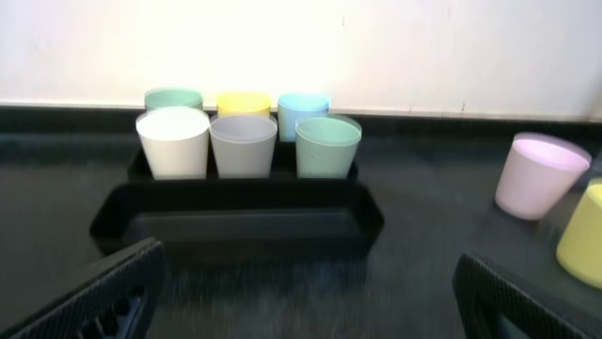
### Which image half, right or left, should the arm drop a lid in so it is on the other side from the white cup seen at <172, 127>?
right

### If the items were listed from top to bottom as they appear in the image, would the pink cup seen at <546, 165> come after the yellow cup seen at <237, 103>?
yes

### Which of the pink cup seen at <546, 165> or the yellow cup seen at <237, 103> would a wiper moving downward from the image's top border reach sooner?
the yellow cup

